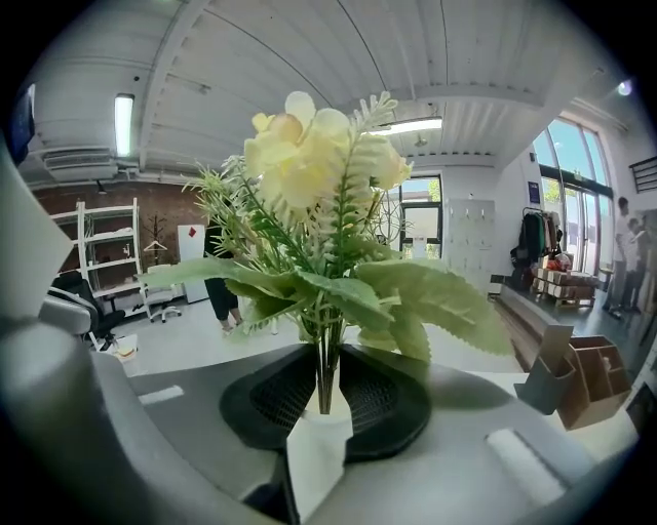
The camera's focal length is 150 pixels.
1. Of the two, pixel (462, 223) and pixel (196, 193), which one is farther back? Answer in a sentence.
Of pixel (462, 223) and pixel (196, 193), the one with the larger depth is pixel (196, 193).
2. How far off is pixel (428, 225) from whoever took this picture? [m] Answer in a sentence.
The camera sees pixel (428, 225) at a depth of 3.05 m.
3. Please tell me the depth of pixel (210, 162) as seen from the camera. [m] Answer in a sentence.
The depth at pixel (210, 162) is 2.36 m.
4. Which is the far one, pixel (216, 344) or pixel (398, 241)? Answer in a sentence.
As for pixel (216, 344) and pixel (398, 241), the farther away is pixel (398, 241).
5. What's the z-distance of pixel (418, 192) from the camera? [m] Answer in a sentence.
By my estimate, pixel (418, 192) is 3.01 m from the camera.
